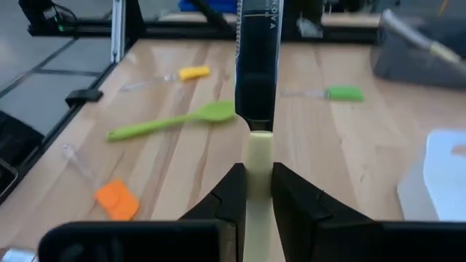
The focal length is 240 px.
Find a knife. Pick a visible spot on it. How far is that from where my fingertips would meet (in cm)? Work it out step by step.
Where the fingertips would meet: pixel (257, 173), depth ≈ 10.9 cm
Knife: pixel (258, 86), depth ≈ 8.9 cm
Forward = object depth - fingertip depth = 8.9 - 10.9 = -2.0 cm
Right of the fingertips ≈ -0.2 cm
Down from the fingertips ≈ -3.6 cm
Total distance = sqrt(forward^2 + right^2 + down^2) = sqrt((-2.0)^2 + (-0.2)^2 + (-3.6)^2) = 4.1 cm
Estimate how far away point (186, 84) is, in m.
0.44
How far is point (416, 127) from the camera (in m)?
0.35
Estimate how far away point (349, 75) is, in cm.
45.3
